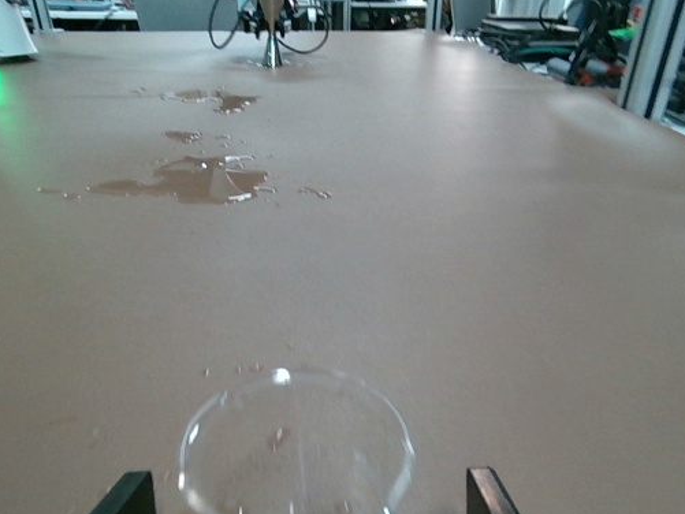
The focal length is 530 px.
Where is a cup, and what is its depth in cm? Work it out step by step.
Position in the image: (297, 458)
Edge pixels: (181, 488), (406, 488)
Span in the image = 406 - 181 = 225 px
Physical span ≈ 7.5 cm
Distance from the camera = focal length * physical span / span in the image = 530 * 7.5 / 225 = 17.7 cm
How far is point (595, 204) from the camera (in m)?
0.40
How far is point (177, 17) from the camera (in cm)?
228.2
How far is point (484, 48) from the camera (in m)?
1.24
